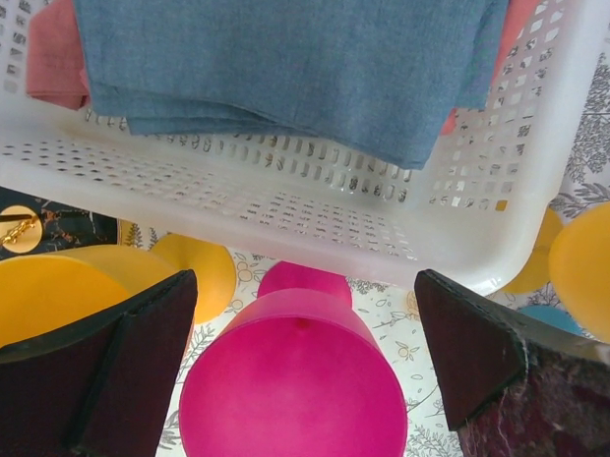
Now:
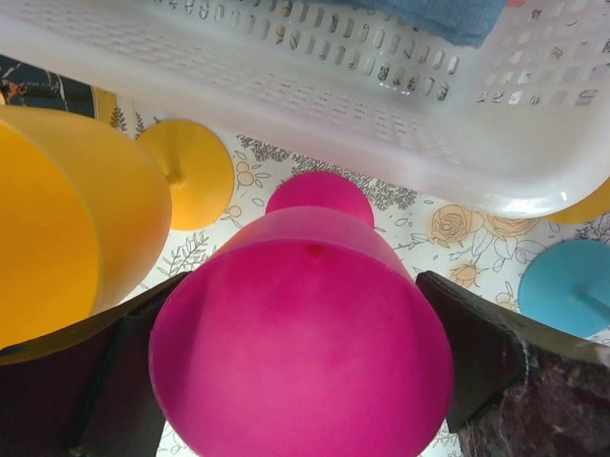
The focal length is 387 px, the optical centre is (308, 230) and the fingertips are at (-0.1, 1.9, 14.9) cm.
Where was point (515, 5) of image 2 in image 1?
[445, 134]
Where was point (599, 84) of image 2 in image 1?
[508, 196]
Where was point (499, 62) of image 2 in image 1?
[441, 173]
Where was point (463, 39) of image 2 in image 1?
[409, 165]
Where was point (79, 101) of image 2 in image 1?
[105, 227]
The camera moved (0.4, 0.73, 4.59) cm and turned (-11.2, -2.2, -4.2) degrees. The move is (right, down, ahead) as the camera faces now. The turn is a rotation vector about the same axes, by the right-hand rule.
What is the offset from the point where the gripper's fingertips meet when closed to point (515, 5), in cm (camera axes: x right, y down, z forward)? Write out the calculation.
In image 1: (445, 134)
Lens distortion: small
Without the rotation = (445, 134) rotated by (11.2, 2.2, 4.2) degrees = (482, 58)
Parallax in y = 58 - 5 = 53 px
Pixels from centre = 58 - 230 = -172 px
Depth = (focal length · move down - pixels from centre · move ahead) / parallax = (387 · 0.73 - (-172) · 4.59) / 53 = (282.51 - (-789.48)) / 53 = 1071.99 / 53 = 20.2 cm
Right of the camera ≈ 11.0 cm
Down from the camera ≈ -12.0 cm
Offset = (right, down, depth) - fingertips = (11.0, -12.0, 20.2) - (-0.1, 1.9, 14.9) = (11.1, -13.9, 5.3) cm
Would closing now pinch that exact spot? no
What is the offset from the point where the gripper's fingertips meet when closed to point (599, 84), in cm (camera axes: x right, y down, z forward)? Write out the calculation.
In image 1: (508, 196)
Lens distortion: small
Without the rotation = (508, 196) rotated by (11.2, 2.2, 4.2) degrees = (539, 132)
Parallax in x = 539 - 599 = -60 px
Pixels from centre = 539 - 308 = 231 px
Depth = (focal length · move right - pixels from centre · move ahead) / parallax = (387 · 0.4 - 231 · 4.59) / (-60) = (154.8 - 1060.29) / (-60) = -905.49 / (-60) = 15.1 cm
Right of the camera ≈ 11.6 cm
Down from the camera ≈ -5.8 cm
Offset = (right, down, depth) - fingertips = (11.6, -5.8, 15.1) - (-0.1, 1.9, 14.9) = (11.7, -7.7, 0.2) cm
Would closing now pinch that exact spot? no
